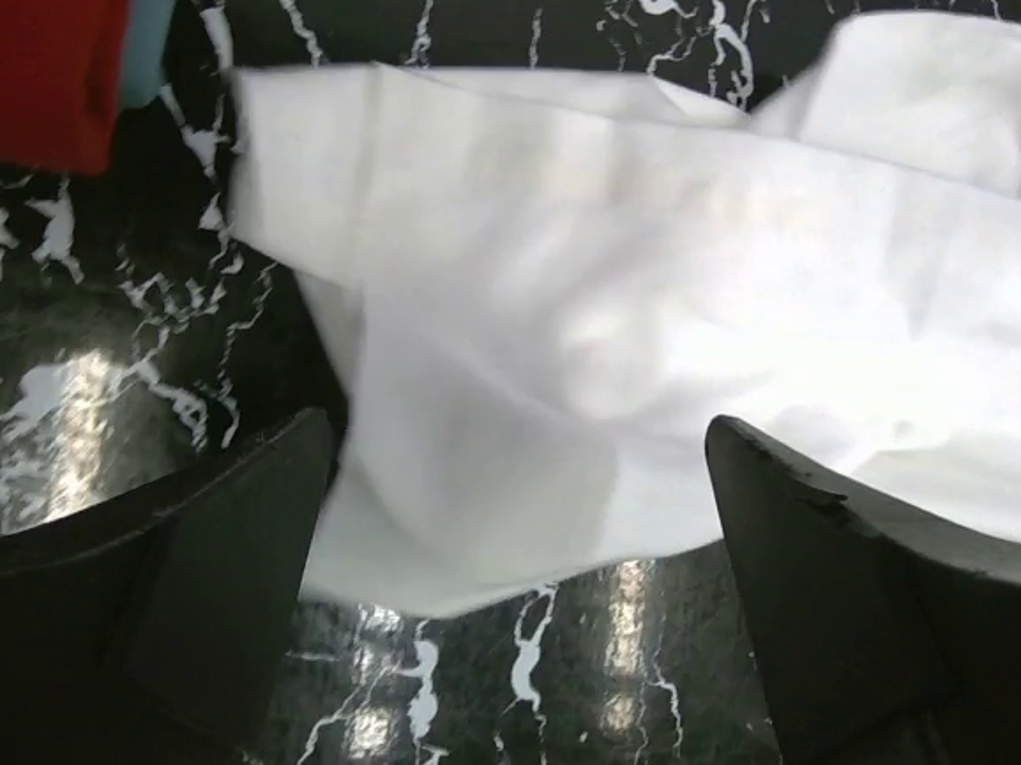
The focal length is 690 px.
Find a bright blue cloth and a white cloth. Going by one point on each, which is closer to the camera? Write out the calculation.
Bright blue cloth: pixel (138, 62), depth ~ 15.9 cm
White cloth: pixel (557, 269), depth ~ 19.9 cm
Comparison: 15.9 < 19.9
Closer: bright blue cloth
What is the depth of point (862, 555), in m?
0.08
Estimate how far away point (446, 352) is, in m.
0.20
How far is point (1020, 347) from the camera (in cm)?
22.6
